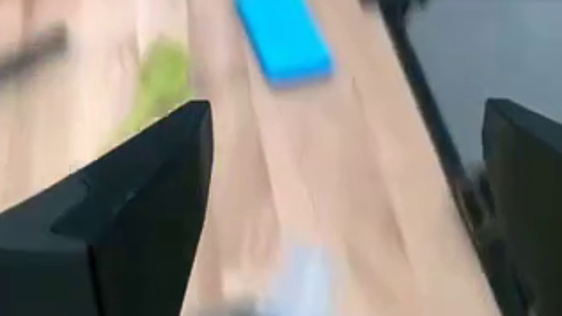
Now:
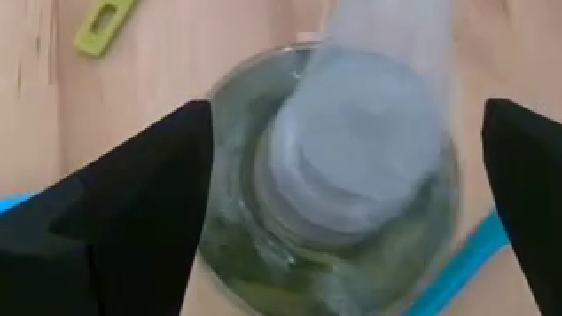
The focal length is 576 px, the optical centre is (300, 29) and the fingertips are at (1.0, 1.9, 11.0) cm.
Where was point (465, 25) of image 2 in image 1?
[367, 264]
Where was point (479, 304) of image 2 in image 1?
out of view
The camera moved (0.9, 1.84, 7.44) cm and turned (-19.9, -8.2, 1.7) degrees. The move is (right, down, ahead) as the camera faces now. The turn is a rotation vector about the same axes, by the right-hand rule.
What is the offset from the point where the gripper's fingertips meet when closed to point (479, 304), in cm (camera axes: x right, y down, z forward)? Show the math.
Same point in image 1: out of view, so can't triangulate
Estimated depth ≈ 29.9 cm
Right of the camera ≈ 9.4 cm
Down from the camera ≈ 14.4 cm
From the fingertips = (right, down, depth) - fingertips = (9.4, 14.4, 29.9) - (1.0, 1.9, 11.0) = (8.4, 12.5, 18.9) cm
Between the fingers? no
